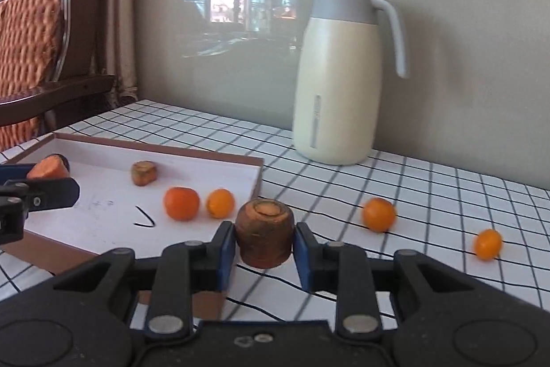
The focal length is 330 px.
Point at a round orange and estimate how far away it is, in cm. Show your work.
Location: (182, 201)
Endpoints: (181, 187), (181, 221)
Size in pixels = 221 - 187 = 34 px
Real size: about 3.6 cm
Depth = focal length * real size / size in pixels = 330 * 3.6 / 34 = 34.9 cm
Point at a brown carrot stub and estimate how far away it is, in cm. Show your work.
Location: (263, 221)
Endpoints: (264, 198), (264, 268)
Size in pixels = 268 - 198 = 70 px
Real size: about 3.0 cm
Depth = focal length * real size / size in pixels = 330 * 3.0 / 70 = 14.1 cm
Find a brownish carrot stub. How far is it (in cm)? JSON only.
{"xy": [51, 167], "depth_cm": 17.6}
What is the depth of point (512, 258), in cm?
28.6
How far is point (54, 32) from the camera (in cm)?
64.6
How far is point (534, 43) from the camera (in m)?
0.392
